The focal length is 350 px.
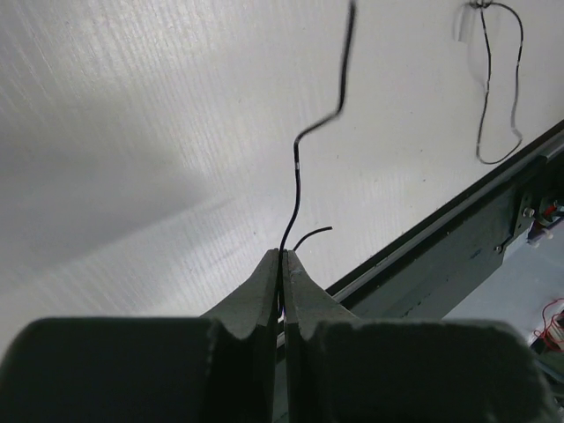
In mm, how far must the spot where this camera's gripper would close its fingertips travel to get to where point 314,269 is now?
97

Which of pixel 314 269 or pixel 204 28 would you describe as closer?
pixel 204 28

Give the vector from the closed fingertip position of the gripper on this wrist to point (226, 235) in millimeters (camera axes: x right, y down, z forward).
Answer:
(-30, -7, 38)

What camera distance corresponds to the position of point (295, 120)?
0.18 metres

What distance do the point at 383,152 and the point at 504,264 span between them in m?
0.34

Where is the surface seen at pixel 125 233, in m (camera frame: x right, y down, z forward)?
(-0.071, 0.008, 0.155)

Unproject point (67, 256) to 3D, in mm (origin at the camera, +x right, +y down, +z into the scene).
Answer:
(-92, 17, 145)

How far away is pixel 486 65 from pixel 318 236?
0.18m

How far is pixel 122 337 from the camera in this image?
3.2 centimetres

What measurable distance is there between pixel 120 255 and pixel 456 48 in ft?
0.80

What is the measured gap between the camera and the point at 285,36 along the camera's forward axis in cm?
15.9

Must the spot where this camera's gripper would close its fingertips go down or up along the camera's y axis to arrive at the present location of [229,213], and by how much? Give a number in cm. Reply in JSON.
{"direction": "up", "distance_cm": 1.9}

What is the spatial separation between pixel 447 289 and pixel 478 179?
126mm

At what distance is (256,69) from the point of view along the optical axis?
158mm

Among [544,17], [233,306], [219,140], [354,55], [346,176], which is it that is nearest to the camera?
[233,306]

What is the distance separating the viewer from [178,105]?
145 mm

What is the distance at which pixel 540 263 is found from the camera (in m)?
0.56

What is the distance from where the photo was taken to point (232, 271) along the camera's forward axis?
20.0cm

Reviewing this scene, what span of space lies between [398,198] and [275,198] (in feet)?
0.38

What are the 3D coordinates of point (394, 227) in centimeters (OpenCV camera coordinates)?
(8.9, 0.9, 27.8)

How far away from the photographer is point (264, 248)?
207mm

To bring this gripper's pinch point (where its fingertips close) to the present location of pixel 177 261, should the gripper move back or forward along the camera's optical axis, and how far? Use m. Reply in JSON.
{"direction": "forward", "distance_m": 0.027}

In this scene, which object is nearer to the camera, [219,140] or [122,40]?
[122,40]

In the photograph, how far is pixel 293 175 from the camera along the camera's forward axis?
19.7 centimetres

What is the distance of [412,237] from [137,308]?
9.00 inches

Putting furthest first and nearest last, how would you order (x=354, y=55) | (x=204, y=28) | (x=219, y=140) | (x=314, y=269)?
1. (x=314, y=269)
2. (x=354, y=55)
3. (x=219, y=140)
4. (x=204, y=28)

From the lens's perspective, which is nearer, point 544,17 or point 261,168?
point 261,168
